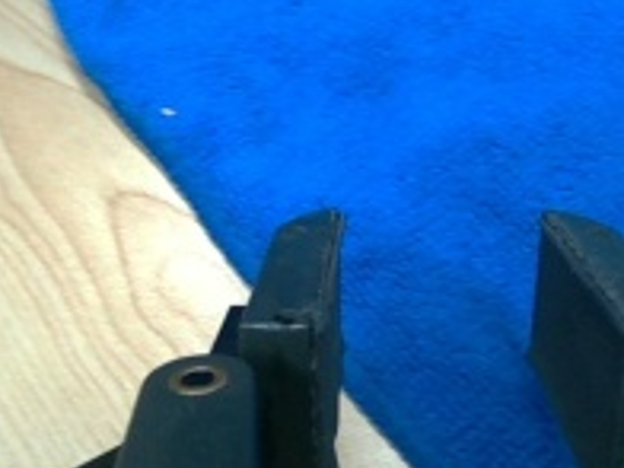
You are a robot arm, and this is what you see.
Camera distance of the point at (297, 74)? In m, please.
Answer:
0.153
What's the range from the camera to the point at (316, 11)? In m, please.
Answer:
0.162
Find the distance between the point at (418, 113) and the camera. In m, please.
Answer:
0.143
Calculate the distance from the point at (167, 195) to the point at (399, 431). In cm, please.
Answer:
6.7
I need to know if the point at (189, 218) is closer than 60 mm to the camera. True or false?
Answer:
False
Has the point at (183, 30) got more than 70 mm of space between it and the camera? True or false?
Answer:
True
